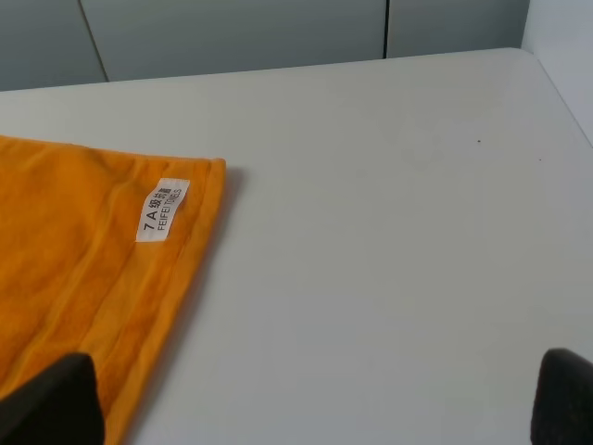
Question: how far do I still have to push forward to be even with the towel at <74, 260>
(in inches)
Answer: I'd say 12.8 in.

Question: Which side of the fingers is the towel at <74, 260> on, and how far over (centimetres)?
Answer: Probably 17.7 cm left.

